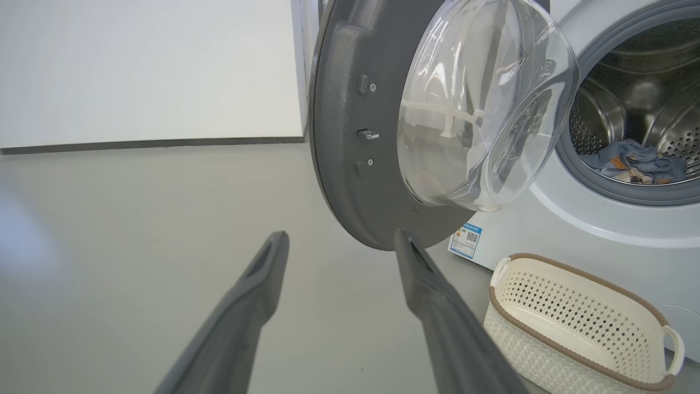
Quick one: the spot at 504,36 nearer the lens than the white wall near 148,65?
yes

How far does the camera sit from the spot at 626,317 in m? A rough figure will do.
0.5 m

which is nearer, the spot at 99,125 or the spot at 141,185
the spot at 141,185

How far away does the spot at 86,308 sit from the point where this was shot in m? A rough figure will do.
0.6 m

